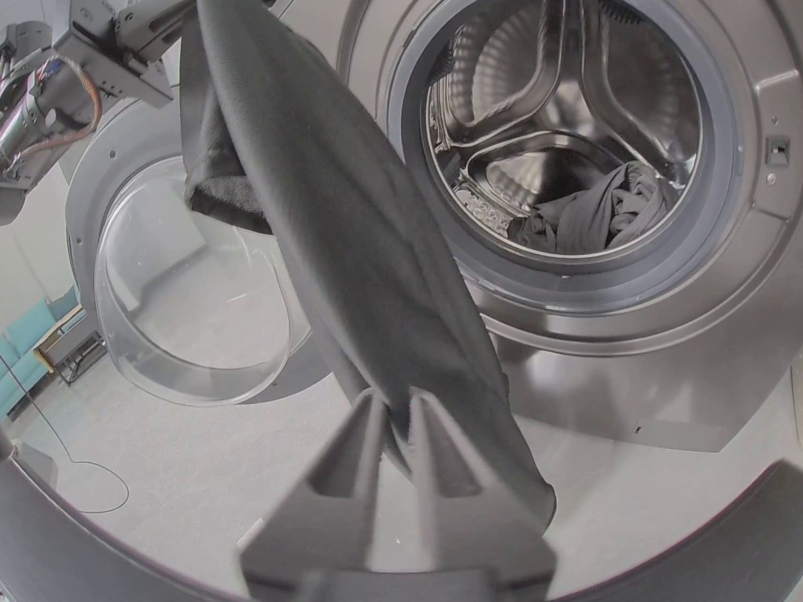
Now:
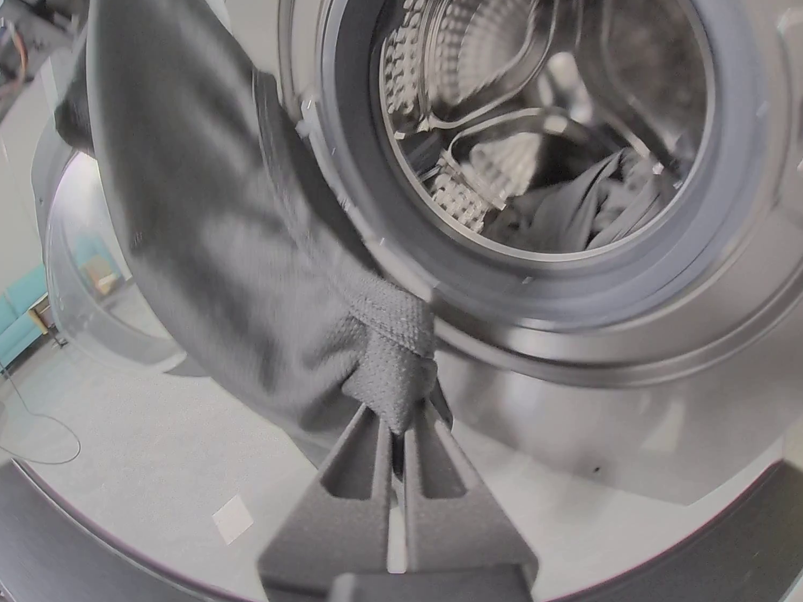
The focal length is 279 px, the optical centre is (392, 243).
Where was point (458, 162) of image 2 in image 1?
[473, 177]
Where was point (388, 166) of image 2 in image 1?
[439, 192]
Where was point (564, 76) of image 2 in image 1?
[569, 100]
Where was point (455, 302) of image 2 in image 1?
[510, 302]
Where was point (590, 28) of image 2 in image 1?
[591, 61]
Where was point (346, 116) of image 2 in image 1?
[408, 152]
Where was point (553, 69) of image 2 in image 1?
[560, 95]
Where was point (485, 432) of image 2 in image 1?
[531, 415]
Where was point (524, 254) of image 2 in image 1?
[561, 257]
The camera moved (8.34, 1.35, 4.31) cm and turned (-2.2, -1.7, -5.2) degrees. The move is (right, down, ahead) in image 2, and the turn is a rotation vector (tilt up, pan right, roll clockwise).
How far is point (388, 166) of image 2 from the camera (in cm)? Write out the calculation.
Same point in image 1: (439, 192)
Lens distortion: small
Without the rotation = (439, 192) rotated by (2.2, 1.7, 5.2) degrees = (453, 185)
Disparity in x = 453 - 388 = 65 px
Pixels from centre = 453 - 392 = 61 px
Depth = (focal length * move right - pixels from centre * move ahead) / disparity = (279 * 8.34 - 61 * 4.31) / 65 = (2326.86 - 262.91) / 65 = 2063.95 / 65 = 31.8 cm
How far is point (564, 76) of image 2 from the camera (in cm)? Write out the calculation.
Same point in image 1: (569, 100)
Lens distortion: too large to triangulate
Depth ≈ 32.0 cm
